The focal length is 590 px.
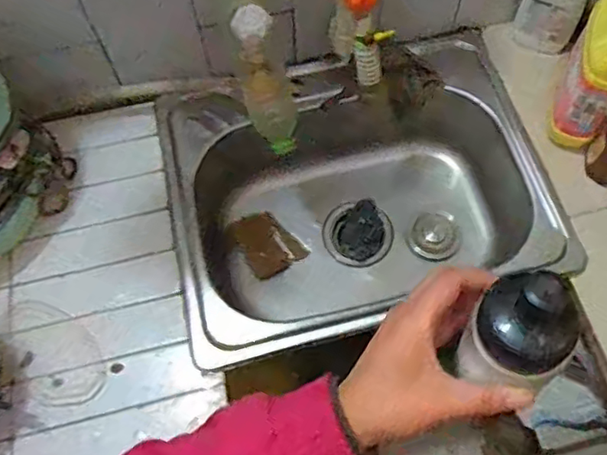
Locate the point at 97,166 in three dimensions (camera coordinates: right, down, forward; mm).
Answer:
(-283, -87, 833)

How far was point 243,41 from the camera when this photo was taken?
25.77 inches

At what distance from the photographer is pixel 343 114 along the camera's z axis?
923mm

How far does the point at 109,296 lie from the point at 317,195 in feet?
1.199

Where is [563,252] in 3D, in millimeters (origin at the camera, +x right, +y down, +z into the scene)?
(339, 32, 742)

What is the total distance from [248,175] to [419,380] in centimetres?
60.0

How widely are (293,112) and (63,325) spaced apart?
38.6cm

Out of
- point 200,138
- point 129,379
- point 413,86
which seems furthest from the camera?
point 413,86

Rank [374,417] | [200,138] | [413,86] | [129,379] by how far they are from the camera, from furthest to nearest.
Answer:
[413,86]
[200,138]
[129,379]
[374,417]

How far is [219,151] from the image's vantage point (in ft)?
2.785

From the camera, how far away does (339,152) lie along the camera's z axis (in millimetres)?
954

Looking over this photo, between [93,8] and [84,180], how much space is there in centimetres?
23.0

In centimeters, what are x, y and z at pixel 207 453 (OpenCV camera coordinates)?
(-6.2, 14.7, 40.1)

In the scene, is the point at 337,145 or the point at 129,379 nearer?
the point at 129,379

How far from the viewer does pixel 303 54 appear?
2.721 ft

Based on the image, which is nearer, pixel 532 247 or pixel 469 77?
pixel 532 247

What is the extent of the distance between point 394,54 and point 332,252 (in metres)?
0.326

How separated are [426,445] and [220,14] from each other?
3.367 ft

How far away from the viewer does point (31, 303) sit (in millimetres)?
751

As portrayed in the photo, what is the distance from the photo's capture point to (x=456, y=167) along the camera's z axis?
3.143ft

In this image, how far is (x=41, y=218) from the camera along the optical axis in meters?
0.789

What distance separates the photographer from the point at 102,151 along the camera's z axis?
0.835 m
